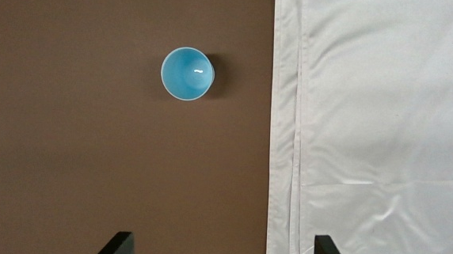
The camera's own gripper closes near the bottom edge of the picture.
up or down, tool frame, gripper line to the cloth seen at (x=382, y=139), how far
Answer in cm.
=> 1.9cm up
How far does the TCP still need to travel forward to reach the level of the cloth seen at (x=382, y=139)?
A. 91.8cm
B. 22.9cm
C. 36.4cm
D. 57.8cm
=> C
The cloth seen at (x=382, y=139), left or right of the fingertips, and how much?
A. 24.8cm to the right
B. 24.8cm to the left
=> A
